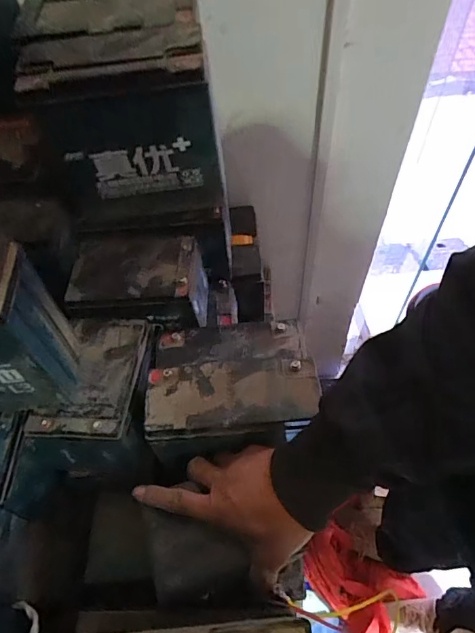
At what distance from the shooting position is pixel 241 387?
434 mm

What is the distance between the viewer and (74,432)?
16.87 inches

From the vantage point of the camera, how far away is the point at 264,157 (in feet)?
2.29

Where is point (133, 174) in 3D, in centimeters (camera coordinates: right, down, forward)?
(-11.2, -15.2, 48.8)

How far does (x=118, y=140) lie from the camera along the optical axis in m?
0.45

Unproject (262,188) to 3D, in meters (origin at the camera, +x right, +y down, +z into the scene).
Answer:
(0.043, -0.218, 0.766)

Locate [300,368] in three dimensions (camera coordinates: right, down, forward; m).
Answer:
(0.066, 0.054, 0.451)

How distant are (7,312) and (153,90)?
236mm

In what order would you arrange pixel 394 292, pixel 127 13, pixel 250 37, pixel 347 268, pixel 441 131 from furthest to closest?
1. pixel 394 292
2. pixel 441 131
3. pixel 347 268
4. pixel 250 37
5. pixel 127 13

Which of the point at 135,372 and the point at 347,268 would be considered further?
the point at 347,268

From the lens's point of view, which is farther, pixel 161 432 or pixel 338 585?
pixel 338 585

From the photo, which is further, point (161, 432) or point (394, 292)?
point (394, 292)

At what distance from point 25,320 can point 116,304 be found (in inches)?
6.09

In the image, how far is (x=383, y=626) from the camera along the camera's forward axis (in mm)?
965

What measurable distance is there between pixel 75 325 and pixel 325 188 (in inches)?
19.37

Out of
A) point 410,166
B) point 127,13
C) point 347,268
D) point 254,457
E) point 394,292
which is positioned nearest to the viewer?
point 254,457

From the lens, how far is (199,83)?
409 mm

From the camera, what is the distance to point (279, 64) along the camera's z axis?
57.9 cm

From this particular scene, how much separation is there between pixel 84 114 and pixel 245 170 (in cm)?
33.7

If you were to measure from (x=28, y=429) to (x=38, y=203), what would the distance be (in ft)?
0.83

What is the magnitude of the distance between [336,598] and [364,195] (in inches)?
36.48

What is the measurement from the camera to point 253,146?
2.214ft

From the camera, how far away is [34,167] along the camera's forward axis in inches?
20.13
